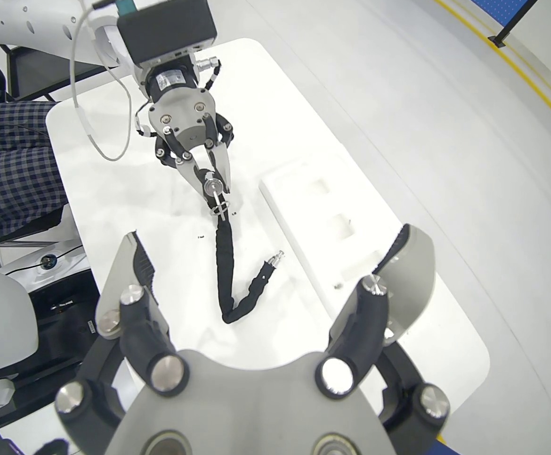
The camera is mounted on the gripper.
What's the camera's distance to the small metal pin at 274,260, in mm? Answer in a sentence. The depth of the small metal pin at 274,260 is 452 mm.
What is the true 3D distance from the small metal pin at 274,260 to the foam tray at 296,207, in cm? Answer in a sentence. A string stretched from the small metal pin at 274,260 to the foam tray at 296,207 would measure 11.4 cm.
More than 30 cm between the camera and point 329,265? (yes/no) yes
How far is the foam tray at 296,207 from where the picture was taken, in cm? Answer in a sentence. Relative to the camera, the foam tray at 296,207 sits at a depth of 45.5 cm.
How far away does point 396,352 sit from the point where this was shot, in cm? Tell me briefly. In camera coordinates, point 396,352 has a depth of 8.3 cm.
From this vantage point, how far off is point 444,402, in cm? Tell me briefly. Point 444,402 has a depth from the camera of 6.4 cm.
